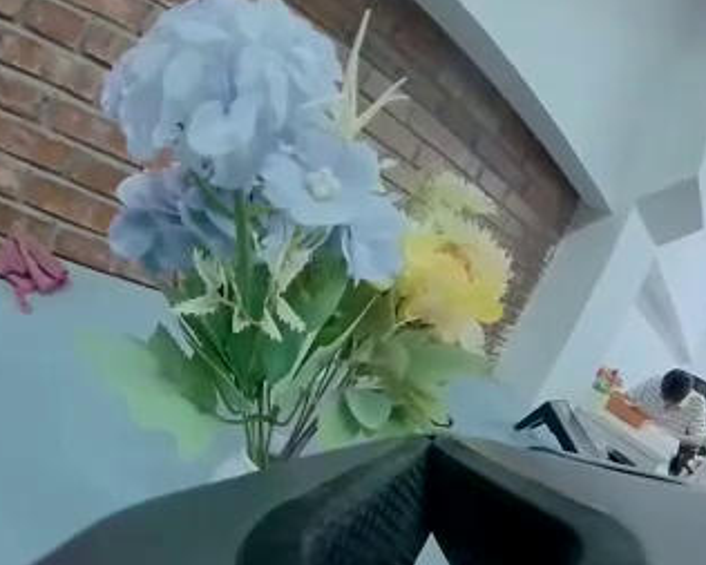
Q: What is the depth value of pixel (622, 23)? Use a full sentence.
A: The scene depth at pixel (622, 23) is 0.588 m.
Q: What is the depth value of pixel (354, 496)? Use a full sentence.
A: The scene depth at pixel (354, 496) is 0.068 m.
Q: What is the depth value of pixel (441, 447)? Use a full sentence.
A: The scene depth at pixel (441, 447) is 0.094 m.
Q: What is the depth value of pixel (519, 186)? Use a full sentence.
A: The scene depth at pixel (519, 186) is 0.827 m.
